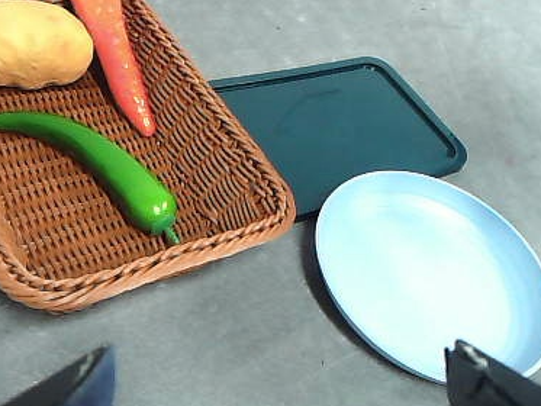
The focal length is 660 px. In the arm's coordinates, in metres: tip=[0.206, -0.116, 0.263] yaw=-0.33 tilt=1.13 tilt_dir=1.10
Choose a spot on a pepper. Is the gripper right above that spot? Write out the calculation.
Pepper: pixel (81, 150)
Where the gripper would land: below the image
Offset right in the image ≈ -0.084 m
Offset up in the image ≈ 0.277 m
Image right, in the arm's axes = (cos(yaw), sin(yaw)) = (cos(-0.33), sin(-0.33)) = (0.946, -0.324)
Image up, in the arm's axes = (-sin(yaw), cos(yaw)) = (0.324, 0.946)
Move = offset right * image right + offset up * image up = -0.084 * (0.946, -0.324) + 0.277 * (0.324, 0.946) = (0.010, 0.289) m
Goal = tip + move = (0.206, -0.116) + (0.010, 0.289) = (0.216, 0.173) m
Distance to move = sqrt(0.010^2 + 0.289^2) = 0.289 m
Lined up (within 0.02 m)? 0.289 >= 0.02, so no
